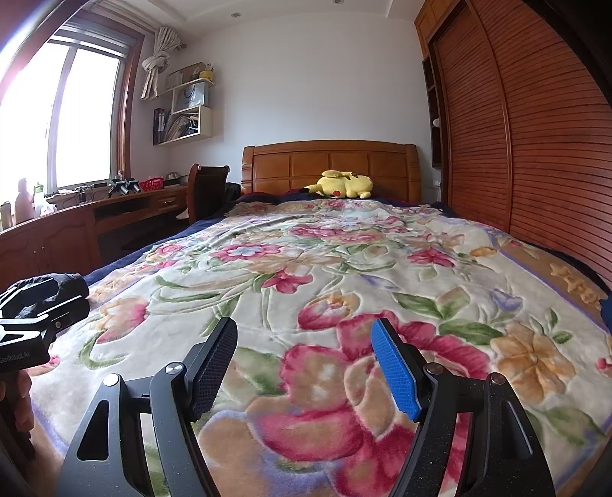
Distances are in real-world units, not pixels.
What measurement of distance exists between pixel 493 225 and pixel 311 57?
6.176 feet

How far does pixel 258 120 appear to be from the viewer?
1.758 m

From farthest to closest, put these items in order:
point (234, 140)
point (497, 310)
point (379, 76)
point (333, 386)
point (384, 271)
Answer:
point (234, 140) → point (379, 76) → point (384, 271) → point (497, 310) → point (333, 386)

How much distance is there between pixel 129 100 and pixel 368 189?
207.5 cm

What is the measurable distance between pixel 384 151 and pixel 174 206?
167.2 centimetres

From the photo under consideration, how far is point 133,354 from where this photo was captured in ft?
0.823

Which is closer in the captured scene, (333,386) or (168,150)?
(333,386)

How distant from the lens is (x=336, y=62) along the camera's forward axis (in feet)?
4.869

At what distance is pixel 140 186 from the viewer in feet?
4.825

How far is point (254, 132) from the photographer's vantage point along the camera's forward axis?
1798 mm

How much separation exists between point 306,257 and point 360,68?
1847 mm

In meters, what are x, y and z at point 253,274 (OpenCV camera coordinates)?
(-0.114, 0.030, 0.529)

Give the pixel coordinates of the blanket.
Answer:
(325, 267)

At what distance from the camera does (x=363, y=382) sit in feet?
0.759

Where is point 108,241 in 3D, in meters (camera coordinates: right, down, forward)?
(-1.173, -0.118, 1.086)

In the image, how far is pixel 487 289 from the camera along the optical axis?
37.5 centimetres

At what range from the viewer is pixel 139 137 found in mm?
1519

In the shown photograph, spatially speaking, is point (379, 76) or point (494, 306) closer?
point (494, 306)
